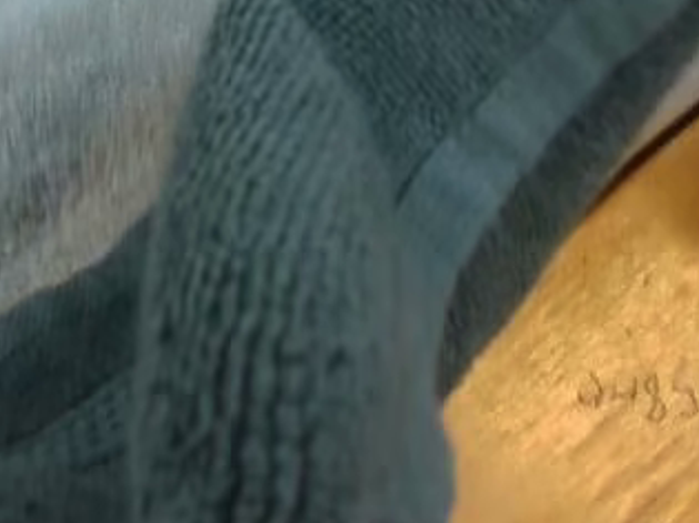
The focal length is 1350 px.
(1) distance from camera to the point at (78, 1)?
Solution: 39.6 centimetres.
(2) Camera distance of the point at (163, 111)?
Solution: 40.5 centimetres.
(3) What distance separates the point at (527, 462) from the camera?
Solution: 44.2 centimetres.
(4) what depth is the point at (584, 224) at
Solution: 46.5 centimetres.
